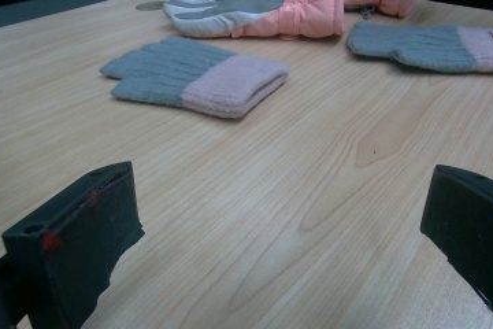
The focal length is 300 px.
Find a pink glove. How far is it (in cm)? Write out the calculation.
Location: (311, 18)
Endpoints: (170, 19), (344, 19)
Span in the image = 344 - 170 = 174 px
Actual span ≈ 18.3 cm
Depth = focal length * actual span / span in the image = 300 * 18.3 / 174 = 31.6 cm
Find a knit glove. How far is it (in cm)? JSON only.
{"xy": [184, 73], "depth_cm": 24.5}
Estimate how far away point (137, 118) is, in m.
0.22
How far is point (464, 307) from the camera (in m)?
0.12
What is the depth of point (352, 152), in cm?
18.7
